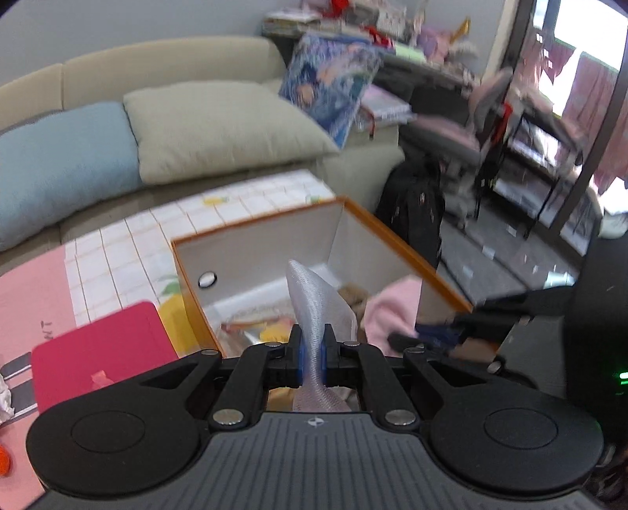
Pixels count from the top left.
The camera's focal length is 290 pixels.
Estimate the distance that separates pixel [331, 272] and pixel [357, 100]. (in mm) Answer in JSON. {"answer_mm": 552}
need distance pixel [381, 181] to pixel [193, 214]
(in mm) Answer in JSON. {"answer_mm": 628}
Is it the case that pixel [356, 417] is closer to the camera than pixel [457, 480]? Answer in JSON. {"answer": false}
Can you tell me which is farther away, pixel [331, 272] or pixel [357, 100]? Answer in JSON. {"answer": "pixel [357, 100]"}
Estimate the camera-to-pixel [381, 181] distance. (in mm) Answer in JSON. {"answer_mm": 888}
